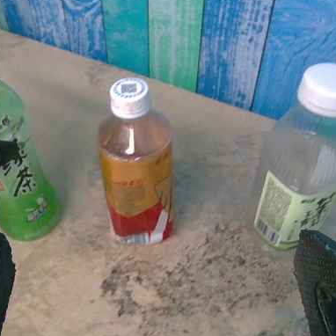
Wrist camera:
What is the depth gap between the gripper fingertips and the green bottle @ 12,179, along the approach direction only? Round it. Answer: 7 inches
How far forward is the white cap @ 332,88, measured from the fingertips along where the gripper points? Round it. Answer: 6 inches
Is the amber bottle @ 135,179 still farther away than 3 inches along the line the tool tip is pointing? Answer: yep
